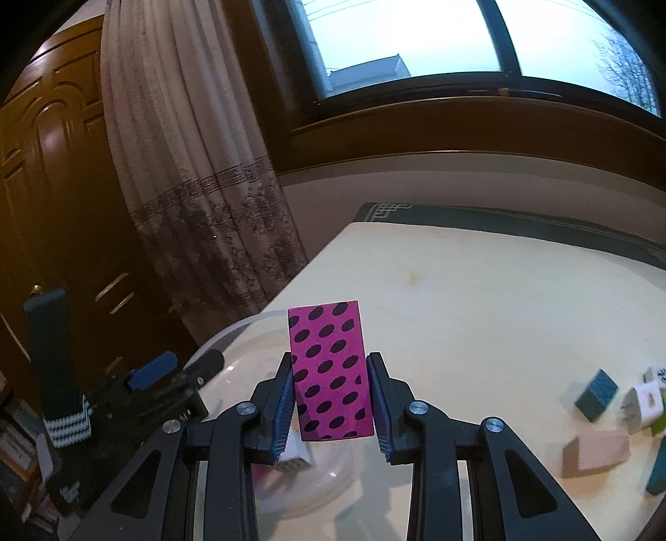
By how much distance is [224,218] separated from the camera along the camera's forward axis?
0.68 meters

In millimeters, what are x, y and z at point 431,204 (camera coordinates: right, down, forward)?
(205, -183, 499)

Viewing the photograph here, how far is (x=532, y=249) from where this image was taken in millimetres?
296

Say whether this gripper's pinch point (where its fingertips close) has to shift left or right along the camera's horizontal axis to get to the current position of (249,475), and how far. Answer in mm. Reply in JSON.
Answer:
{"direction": "left", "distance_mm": 24}

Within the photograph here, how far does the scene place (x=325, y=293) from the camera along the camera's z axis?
35.4 cm

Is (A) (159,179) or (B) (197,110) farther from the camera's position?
(A) (159,179)

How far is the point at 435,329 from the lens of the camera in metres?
0.25

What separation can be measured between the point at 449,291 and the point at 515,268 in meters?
0.11

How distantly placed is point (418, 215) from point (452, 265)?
0.17 m

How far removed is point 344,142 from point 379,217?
0.661 feet

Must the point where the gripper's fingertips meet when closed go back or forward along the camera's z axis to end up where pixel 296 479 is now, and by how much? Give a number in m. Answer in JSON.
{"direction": "forward", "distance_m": 0.036}

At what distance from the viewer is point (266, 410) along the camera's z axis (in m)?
0.08

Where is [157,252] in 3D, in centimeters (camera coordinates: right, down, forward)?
(-60.4, -12.9, 72.1)

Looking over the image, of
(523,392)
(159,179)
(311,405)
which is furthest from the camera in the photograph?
(159,179)

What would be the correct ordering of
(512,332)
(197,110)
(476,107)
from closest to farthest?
(512,332) < (476,107) < (197,110)

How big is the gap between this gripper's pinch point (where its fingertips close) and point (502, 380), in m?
0.16

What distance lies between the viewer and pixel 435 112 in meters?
0.36

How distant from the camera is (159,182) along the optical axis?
0.58m

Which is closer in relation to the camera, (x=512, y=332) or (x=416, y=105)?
(x=512, y=332)

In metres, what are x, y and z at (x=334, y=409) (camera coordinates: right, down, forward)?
(0.000, 0.048, 0.096)

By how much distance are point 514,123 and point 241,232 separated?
28.22 inches

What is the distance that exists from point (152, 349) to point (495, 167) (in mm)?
1301

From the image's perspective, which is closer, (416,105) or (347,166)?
(416,105)

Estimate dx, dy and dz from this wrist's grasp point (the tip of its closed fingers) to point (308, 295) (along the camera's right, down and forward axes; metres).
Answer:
(-0.038, -0.030, 0.232)

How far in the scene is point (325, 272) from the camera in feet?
1.30

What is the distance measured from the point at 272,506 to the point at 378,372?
0.531 feet

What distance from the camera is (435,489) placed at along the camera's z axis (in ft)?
0.14
